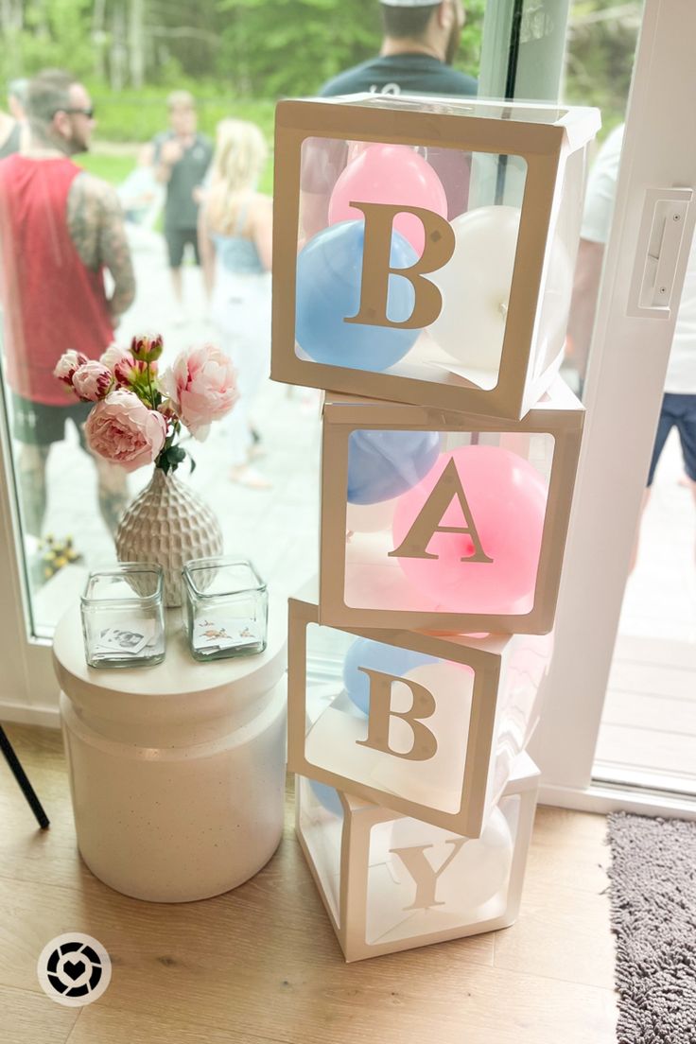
What's the minimum gripper opening that fits around the pink balloon located at [495, 530] in m? A rough figure will do.
Approximately 0.2 m.

Which of the two, the flower bouquet located at [154, 439] or the clear balloon box with letter b located at [425, 249], is further from the camera?
The flower bouquet is the more distant one.

longest dimension the stacked balloon box located at [427, 490]
(Unit: m) A rough figure will do.
Around 1.0 m long.

So how far away from us is the stacked balloon box located at [427, 490] in this picture in m? A rough figure will do.
The stacked balloon box located at [427, 490] sits about 1.9 m away.

I'd like to know the width of the flower bouquet located at [154, 439]. (Unit: m) A rough figure will do.
0.2 m, roughly.

Before I do anything, I need to know how wide the light blue balloon located at [343, 301] is. (Unit: m) A rough figure will do.
My estimate is 0.2 m.

Distance, the flower bouquet located at [154, 439] to the light blue balloon located at [343, 301] in m? A rough figure will do.
About 0.4 m, straight-line.

I'd like the distance from the camera to the pink balloon located at [495, 530]. (Unit: m) A rough figure will do.
It's roughly 1.9 m from the lens.

